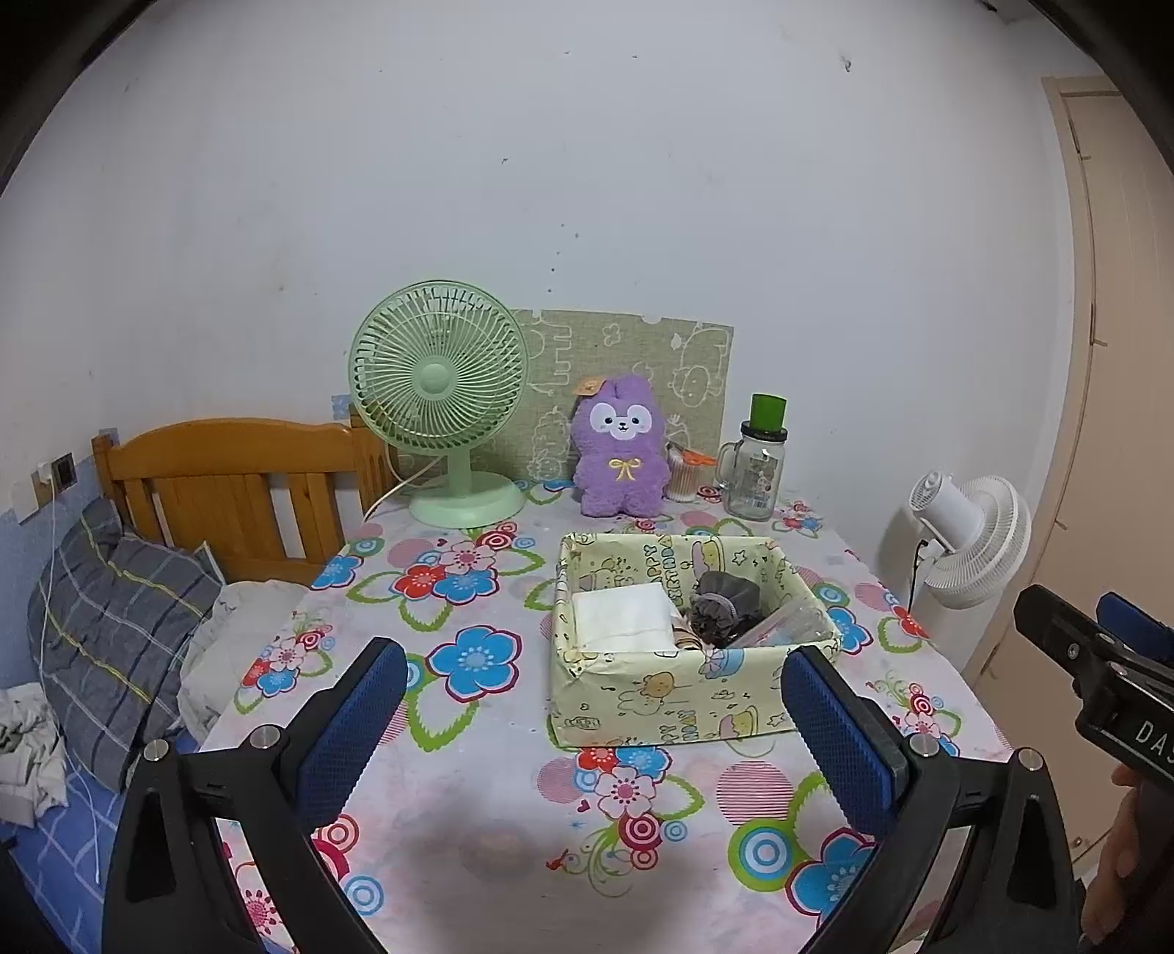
Query: Moving the wooden bed headboard near 210,472 away from the photo's centre by pulling: which side is the puller on, left or right?
A. left
B. right
Result: A
Query: For a person standing where the camera is and facing the same way, which hand, left or right, is farther from the wooden bed headboard near 210,472?
A. right
B. left
Result: A
